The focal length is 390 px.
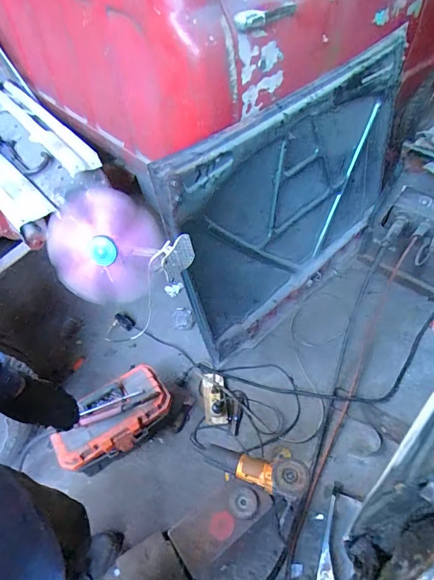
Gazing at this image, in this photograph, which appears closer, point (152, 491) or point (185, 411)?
point (152, 491)

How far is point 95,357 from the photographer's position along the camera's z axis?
1651 millimetres

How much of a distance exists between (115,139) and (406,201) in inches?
45.38

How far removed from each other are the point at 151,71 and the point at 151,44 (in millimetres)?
80

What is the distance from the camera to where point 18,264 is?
58.11 inches

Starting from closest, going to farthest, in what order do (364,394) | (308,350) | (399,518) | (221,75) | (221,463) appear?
(399,518) < (221,75) < (221,463) < (364,394) < (308,350)

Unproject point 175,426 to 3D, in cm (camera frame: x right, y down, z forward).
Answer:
(-14.9, 49.7, 140.9)

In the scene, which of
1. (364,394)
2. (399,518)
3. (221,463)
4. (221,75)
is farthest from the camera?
(364,394)

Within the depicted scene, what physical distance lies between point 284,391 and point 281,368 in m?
0.099

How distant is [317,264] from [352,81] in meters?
0.746

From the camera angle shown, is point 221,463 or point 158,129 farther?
point 158,129

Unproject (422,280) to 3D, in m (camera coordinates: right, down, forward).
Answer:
(0.867, -0.042, 1.631)

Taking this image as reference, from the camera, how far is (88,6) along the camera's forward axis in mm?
1081

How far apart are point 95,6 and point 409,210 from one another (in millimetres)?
1279

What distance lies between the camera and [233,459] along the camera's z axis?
1.066m

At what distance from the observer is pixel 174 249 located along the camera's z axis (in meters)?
1.099

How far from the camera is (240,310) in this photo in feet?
5.038

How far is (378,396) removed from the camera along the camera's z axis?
4.766ft

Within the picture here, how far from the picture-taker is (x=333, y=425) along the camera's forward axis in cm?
142.2

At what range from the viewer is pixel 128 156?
141.6cm

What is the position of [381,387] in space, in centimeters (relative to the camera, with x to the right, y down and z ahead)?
(63.0, 37.4, 148.4)

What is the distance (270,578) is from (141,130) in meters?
1.445

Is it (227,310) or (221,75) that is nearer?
(221,75)
